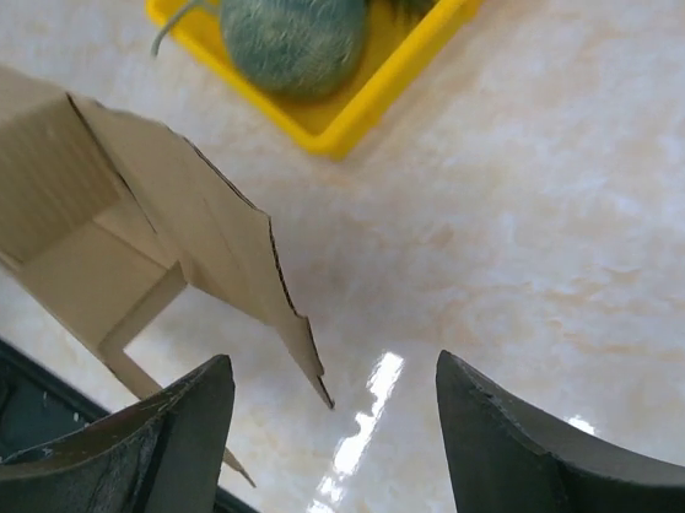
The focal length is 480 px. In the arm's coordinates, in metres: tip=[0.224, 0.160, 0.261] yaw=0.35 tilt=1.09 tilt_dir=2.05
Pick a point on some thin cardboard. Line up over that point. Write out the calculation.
Thin cardboard: pixel (95, 203)
Where the gripper would land: (415, 385)
Error right in the image ~ -0.088 m
Error up in the image ~ 0.058 m
Image right, in the arm's axes = (cos(yaw), sin(yaw)) = (cos(0.35), sin(0.35)) = (0.939, 0.343)
Image up, in the arm's axes = (-sin(yaw), cos(yaw)) = (-0.343, 0.939)
Move = error right * image right + error up * image up = -0.088 * (0.939, 0.343) + 0.058 * (-0.343, 0.939) = (-0.103, 0.024) m
Target = tip + move = (0.224, 0.160) + (-0.103, 0.024) = (0.121, 0.184) m
Distance to move = sqrt((-0.103)**2 + 0.024**2) = 0.106 m
Already lined up (within 0.02 m)? 0.106 >= 0.02, so no
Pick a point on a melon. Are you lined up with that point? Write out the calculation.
Melon: pixel (296, 48)
Where the gripper would land: (415, 385)
Error right in the image ~ -0.070 m
Error up in the image ~ 0.245 m
Image right, in the arm's axes = (cos(yaw), sin(yaw)) = (cos(0.35), sin(0.35)) = (0.939, 0.343)
Image up, in the arm's axes = (-sin(yaw), cos(yaw)) = (-0.343, 0.939)
Move = error right * image right + error up * image up = -0.070 * (0.939, 0.343) + 0.245 * (-0.343, 0.939) = (-0.150, 0.206) m
Target = tip + move = (0.224, 0.160) + (-0.150, 0.206) = (0.074, 0.366) m
Distance to move = sqrt((-0.150)**2 + 0.206**2) = 0.255 m
Lined up (within 0.02 m)? 0.255 >= 0.02, so no
